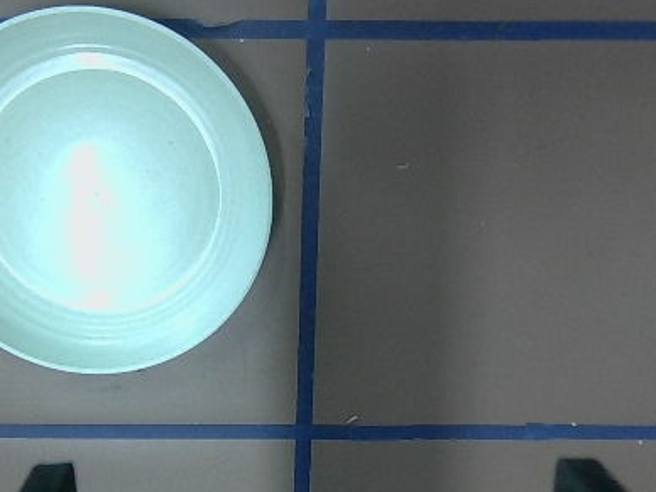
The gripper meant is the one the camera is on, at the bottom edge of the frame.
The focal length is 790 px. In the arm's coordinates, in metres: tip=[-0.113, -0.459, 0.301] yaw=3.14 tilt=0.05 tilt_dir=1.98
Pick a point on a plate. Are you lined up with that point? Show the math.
Plate: at (92, 195)
Going straight down, the gripper lands at: (278, 219)
Error right in the picture: about -0.104 m
Error up in the picture: about 0.017 m
Picture right, in the arm's axes = (cos(yaw), sin(yaw)) = (cos(3.14), sin(3.14)) = (-1.000, 0.002)
Picture up, in the arm's axes = (-sin(yaw), cos(yaw)) = (-0.002, -1.000)
Move = error right * picture right + error up * picture up = -0.104 * (-1.000, 0.002) + 0.017 * (-0.002, -1.000) = (0.104, -0.017) m
Target = tip + move = (-0.113, -0.459) + (0.104, -0.017) = (-0.009, -0.476) m
Distance to move = sqrt(0.104^2 + (-0.017)^2) = 0.105 m
Lined up (within 0.02 m)? 0.105 >= 0.02, so no
